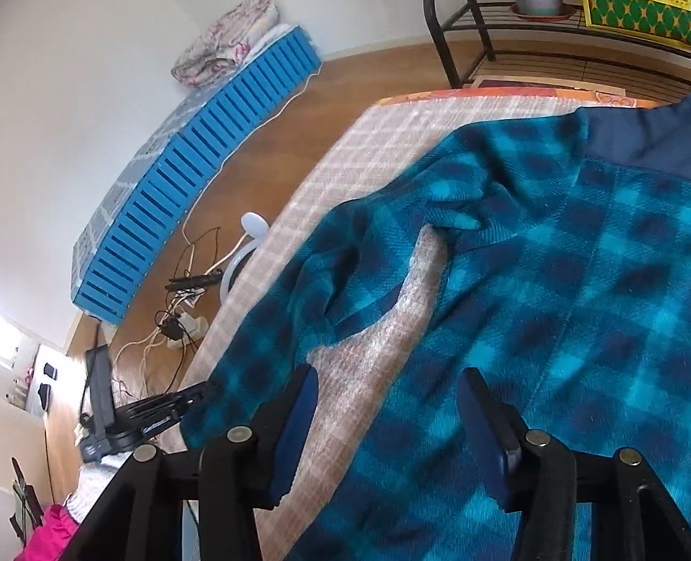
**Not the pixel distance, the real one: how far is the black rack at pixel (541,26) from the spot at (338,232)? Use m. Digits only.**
0.755

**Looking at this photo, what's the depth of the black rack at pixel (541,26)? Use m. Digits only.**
0.523

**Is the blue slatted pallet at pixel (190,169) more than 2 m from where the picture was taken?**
No.

